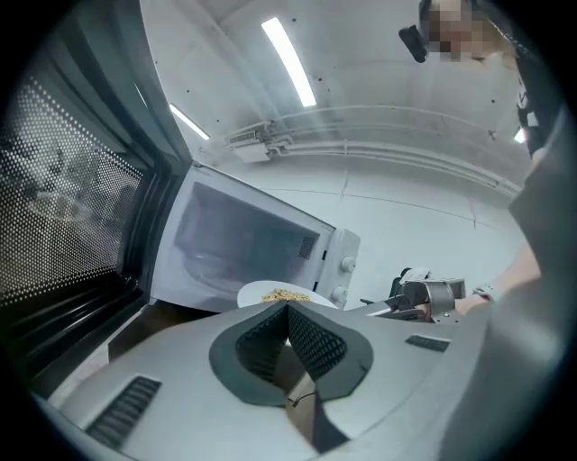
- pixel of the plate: [268, 289]
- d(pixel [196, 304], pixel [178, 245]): 0.196 m
